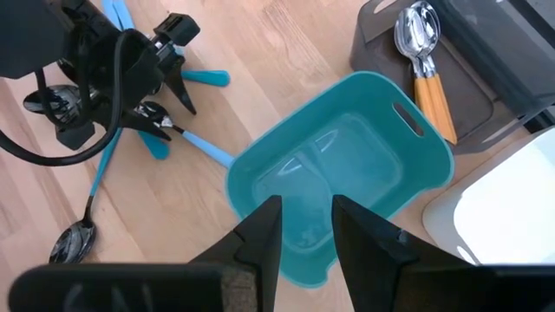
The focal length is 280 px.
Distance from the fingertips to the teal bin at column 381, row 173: 10 inches.
